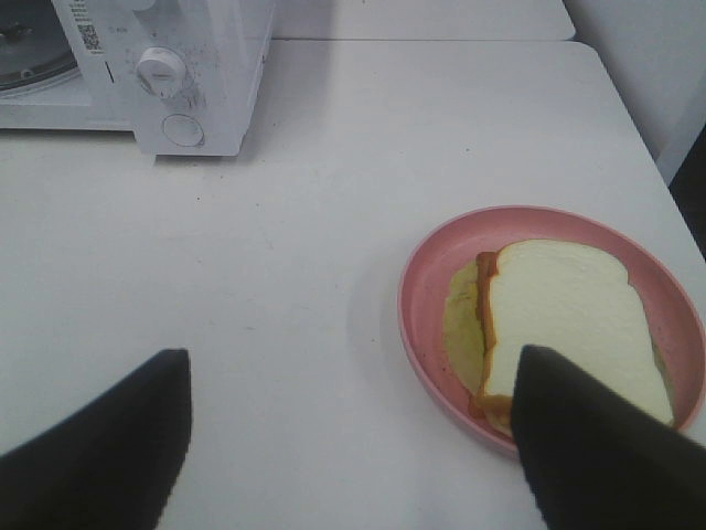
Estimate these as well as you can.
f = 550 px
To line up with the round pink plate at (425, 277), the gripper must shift right.
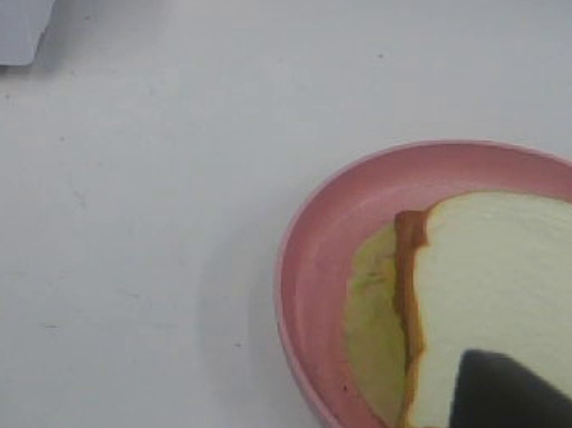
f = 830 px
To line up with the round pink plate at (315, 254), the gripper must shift right.
